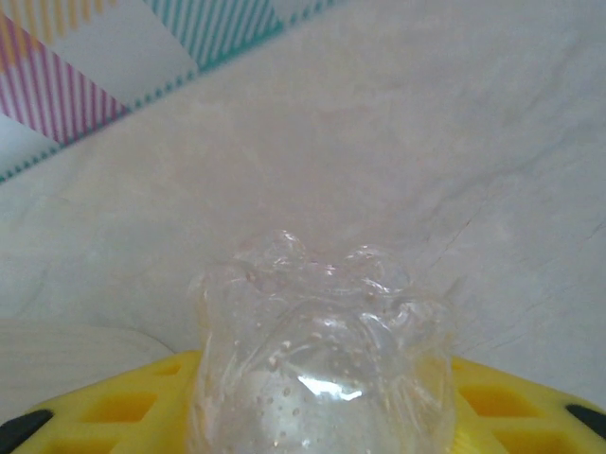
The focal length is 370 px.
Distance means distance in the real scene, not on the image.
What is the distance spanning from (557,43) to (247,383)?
0.990ft

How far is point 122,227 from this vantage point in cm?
32.5

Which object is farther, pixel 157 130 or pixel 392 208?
pixel 157 130

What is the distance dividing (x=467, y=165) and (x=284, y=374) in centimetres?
22.6

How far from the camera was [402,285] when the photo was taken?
0.789ft

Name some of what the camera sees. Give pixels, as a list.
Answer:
- clear bottle [317, 360]

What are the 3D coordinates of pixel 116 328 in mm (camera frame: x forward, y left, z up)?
(297, 146, -81)

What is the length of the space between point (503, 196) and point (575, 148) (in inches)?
2.04

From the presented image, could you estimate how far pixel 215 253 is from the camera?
291mm

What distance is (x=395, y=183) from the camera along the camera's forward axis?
26.1 cm

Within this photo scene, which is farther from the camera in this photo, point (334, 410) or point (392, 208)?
point (392, 208)

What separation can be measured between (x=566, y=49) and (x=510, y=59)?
0.03 meters

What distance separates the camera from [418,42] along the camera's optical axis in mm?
283

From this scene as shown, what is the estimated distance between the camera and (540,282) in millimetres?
220

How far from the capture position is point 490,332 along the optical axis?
0.22 meters

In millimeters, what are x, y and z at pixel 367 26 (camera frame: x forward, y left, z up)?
(300, -56, 165)

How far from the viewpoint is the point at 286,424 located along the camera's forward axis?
6.4 cm

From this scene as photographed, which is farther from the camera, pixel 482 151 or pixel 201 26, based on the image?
pixel 201 26
